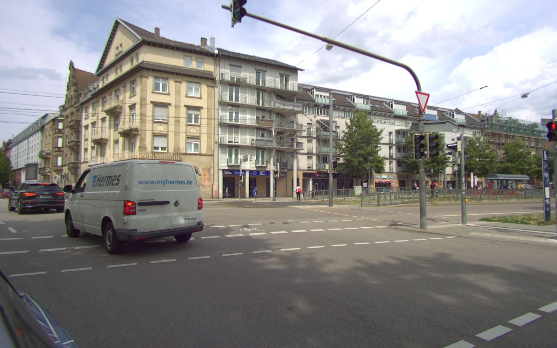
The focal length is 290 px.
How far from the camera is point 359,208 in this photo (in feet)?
68.4

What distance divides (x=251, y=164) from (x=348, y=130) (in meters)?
21.5

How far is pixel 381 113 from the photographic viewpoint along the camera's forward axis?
56.1 metres

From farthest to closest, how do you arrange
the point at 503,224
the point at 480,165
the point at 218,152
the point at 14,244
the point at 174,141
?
the point at 480,165 → the point at 218,152 → the point at 174,141 → the point at 503,224 → the point at 14,244

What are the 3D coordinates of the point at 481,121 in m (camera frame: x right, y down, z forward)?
(49.77, -11.90, 69.38)

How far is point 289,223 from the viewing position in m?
12.1

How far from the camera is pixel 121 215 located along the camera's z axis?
548 cm

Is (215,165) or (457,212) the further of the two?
(215,165)

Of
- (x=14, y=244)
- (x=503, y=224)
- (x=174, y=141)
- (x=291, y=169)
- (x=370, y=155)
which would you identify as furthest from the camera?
(x=291, y=169)

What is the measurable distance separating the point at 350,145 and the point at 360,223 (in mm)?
33192

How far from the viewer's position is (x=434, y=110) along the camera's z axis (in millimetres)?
62115

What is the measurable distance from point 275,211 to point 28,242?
1229cm

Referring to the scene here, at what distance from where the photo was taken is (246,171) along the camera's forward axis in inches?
1561

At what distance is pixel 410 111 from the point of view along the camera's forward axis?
2444 inches

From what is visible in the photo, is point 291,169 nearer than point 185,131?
No

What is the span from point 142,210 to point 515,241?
9632 mm

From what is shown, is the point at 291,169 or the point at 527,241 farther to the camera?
the point at 291,169

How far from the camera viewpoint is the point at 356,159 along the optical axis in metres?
43.9

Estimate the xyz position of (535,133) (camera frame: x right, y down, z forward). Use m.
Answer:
(68.12, -9.88, 75.31)

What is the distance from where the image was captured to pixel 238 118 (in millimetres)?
39617

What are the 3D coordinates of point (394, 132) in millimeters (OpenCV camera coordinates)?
(23669, -7754, 56838)

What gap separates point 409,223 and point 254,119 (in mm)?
30872

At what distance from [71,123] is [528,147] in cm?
9460
